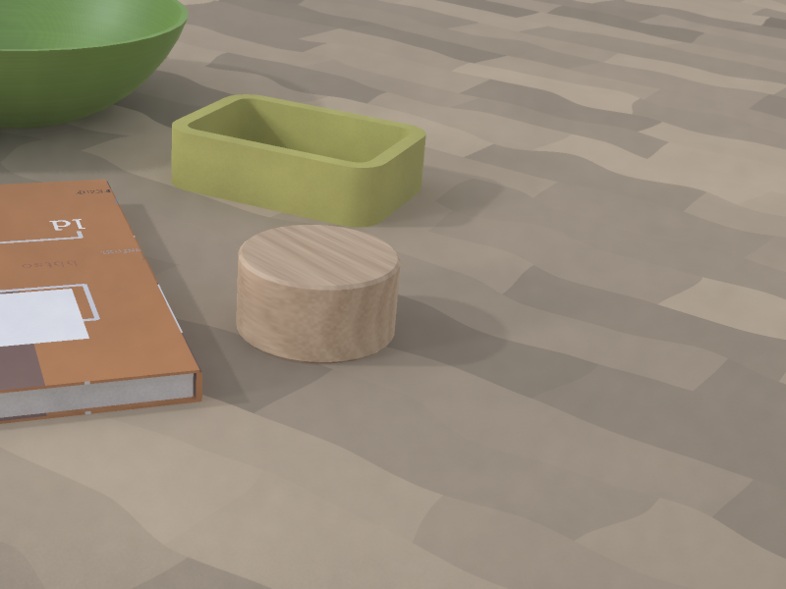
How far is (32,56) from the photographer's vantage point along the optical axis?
0.597 metres

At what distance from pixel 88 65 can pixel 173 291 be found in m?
0.170

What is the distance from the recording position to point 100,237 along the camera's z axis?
507mm

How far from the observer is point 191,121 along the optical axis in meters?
0.599

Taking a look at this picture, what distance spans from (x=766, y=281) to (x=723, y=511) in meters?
0.187

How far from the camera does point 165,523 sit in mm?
358

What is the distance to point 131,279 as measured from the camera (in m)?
0.474

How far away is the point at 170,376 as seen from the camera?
415 millimetres

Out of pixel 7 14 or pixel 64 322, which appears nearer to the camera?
pixel 64 322

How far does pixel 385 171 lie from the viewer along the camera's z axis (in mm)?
567

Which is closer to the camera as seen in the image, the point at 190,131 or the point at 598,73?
the point at 190,131

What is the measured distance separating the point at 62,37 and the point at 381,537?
474 millimetres

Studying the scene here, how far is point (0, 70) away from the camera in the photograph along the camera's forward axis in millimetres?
598

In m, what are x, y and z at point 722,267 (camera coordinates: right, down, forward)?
(0.140, -0.011, 0.558)

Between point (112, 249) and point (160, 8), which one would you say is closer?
point (112, 249)

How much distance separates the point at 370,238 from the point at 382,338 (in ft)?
0.136

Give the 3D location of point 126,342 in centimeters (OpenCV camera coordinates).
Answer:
(-8.7, 1.6, 42.9)
